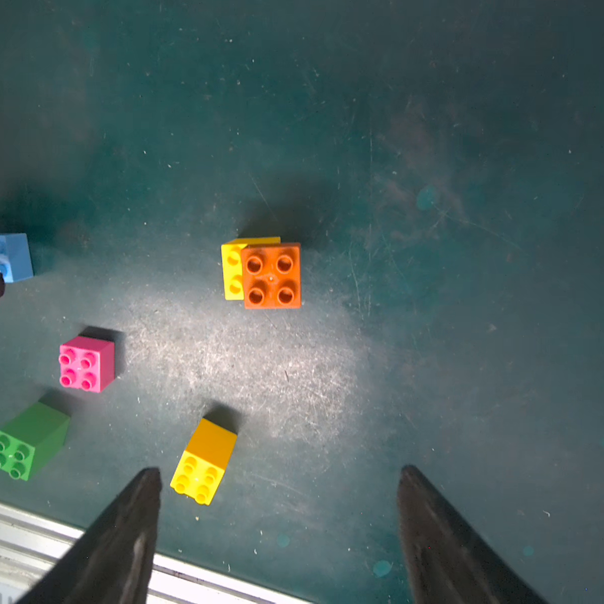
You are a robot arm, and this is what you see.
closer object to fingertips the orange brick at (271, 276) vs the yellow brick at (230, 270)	The orange brick
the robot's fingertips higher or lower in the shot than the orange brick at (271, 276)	Lower
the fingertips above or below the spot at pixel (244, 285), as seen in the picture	Below
